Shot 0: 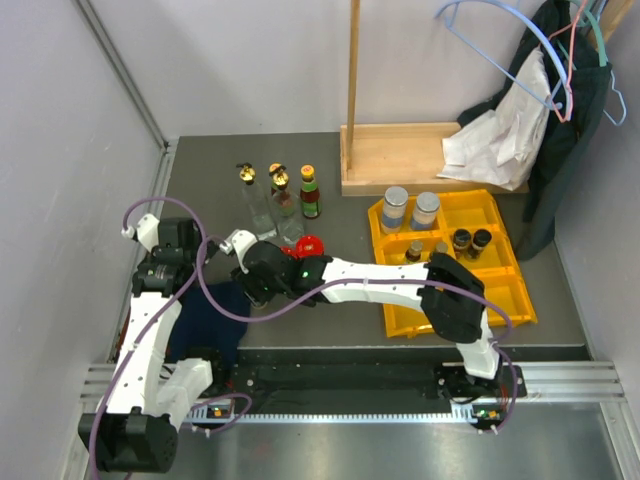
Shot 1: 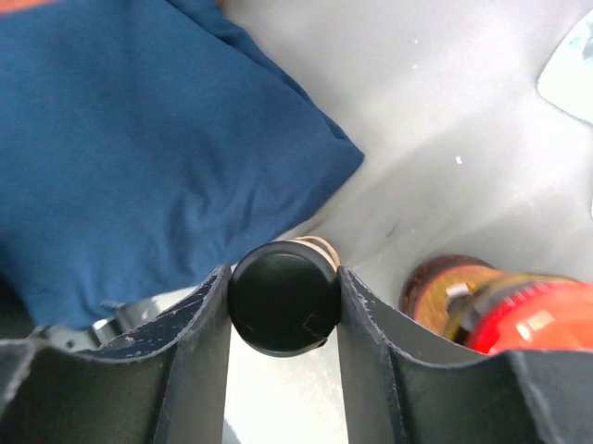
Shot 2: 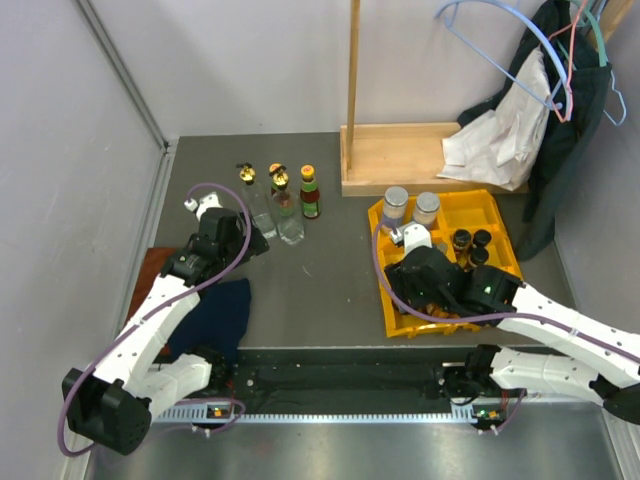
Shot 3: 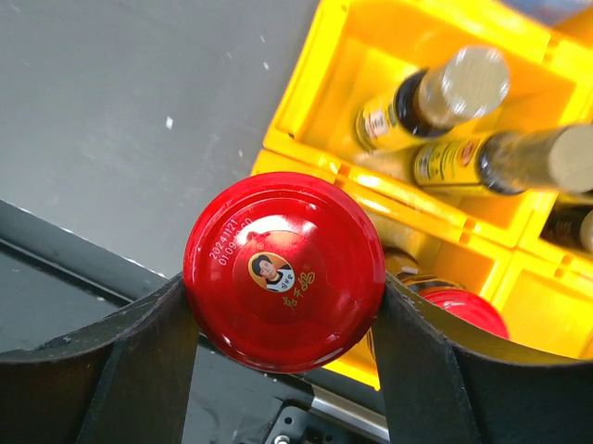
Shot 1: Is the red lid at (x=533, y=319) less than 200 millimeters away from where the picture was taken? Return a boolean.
true
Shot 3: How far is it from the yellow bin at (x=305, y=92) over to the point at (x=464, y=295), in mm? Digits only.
166
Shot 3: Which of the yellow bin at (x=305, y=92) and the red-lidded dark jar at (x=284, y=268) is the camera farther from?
yellow bin
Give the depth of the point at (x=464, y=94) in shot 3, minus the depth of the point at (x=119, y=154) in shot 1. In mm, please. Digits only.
-52
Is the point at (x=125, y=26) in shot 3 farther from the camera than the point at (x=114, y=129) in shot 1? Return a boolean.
true
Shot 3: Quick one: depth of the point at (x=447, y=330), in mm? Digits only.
83
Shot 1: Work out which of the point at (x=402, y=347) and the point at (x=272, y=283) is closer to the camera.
point at (x=402, y=347)
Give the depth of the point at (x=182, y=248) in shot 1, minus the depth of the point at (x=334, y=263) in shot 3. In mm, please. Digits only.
108
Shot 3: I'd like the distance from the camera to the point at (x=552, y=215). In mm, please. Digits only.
272
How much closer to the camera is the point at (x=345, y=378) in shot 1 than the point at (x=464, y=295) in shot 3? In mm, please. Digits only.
63
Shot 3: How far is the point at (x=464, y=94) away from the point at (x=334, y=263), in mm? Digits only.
92
